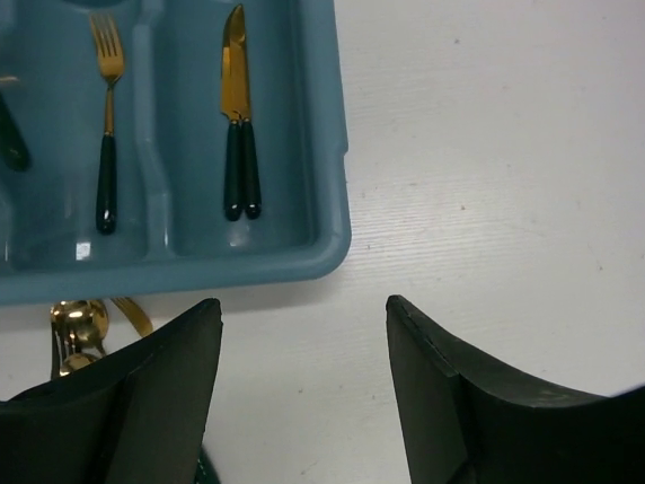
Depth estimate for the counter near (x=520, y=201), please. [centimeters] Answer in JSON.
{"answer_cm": 38.1}

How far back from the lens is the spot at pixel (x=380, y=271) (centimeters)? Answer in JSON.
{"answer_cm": 37.2}

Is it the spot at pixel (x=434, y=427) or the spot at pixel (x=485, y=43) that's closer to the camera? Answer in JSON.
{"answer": "spot at pixel (x=434, y=427)"}

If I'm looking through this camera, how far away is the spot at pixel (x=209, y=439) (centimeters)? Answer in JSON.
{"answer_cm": 35.2}

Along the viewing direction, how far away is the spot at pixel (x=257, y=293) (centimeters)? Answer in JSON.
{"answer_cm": 36.9}

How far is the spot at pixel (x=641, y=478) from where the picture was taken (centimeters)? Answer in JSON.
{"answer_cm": 3.6}

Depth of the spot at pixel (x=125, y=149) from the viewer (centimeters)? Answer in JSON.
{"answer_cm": 37.7}

